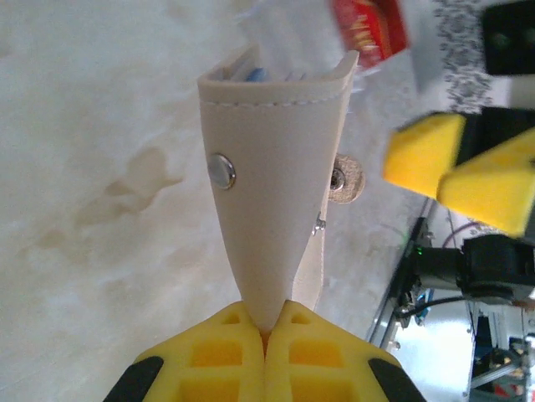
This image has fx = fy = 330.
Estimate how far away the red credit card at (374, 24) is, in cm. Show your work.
Physical span: about 5.7 cm
Opposite edges: (341, 37), (402, 15)
Apparent span = sqrt((402 - 341)^2 + (37 - 15)^2) = 65 px
Depth = focal length * physical span / apparent span = 330 * 5.7 / 65 = 28.9 cm
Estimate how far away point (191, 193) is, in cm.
19.6
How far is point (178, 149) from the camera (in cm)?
19.1
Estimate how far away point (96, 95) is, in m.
0.156
